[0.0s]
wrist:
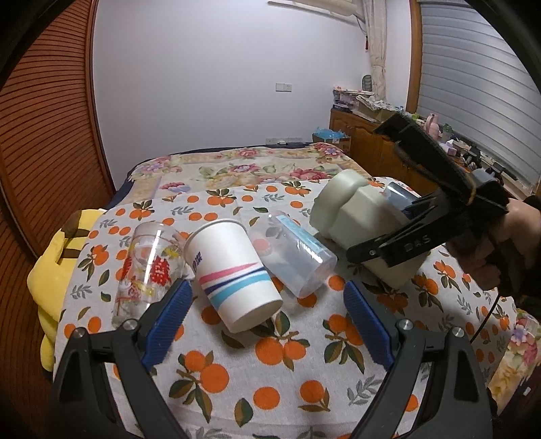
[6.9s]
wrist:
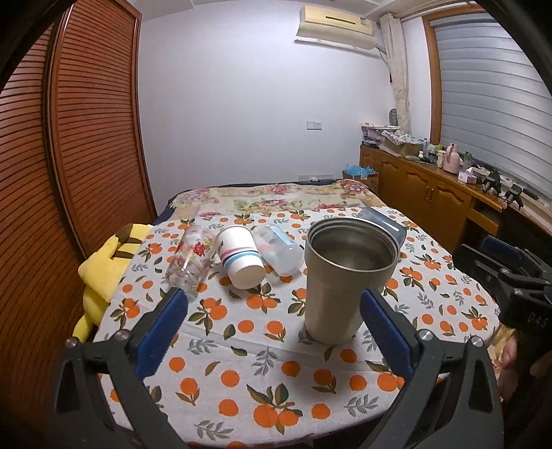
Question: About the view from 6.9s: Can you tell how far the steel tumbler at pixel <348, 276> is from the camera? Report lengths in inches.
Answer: 6.0 inches

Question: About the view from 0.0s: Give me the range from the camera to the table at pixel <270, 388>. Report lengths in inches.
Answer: 5.1 inches

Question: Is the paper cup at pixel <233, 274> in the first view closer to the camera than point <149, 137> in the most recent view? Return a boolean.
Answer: true

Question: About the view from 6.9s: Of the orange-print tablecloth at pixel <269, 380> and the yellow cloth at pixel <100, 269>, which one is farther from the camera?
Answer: the yellow cloth

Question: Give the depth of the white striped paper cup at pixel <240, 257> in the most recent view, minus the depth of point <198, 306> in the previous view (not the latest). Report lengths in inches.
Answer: 4.2 inches

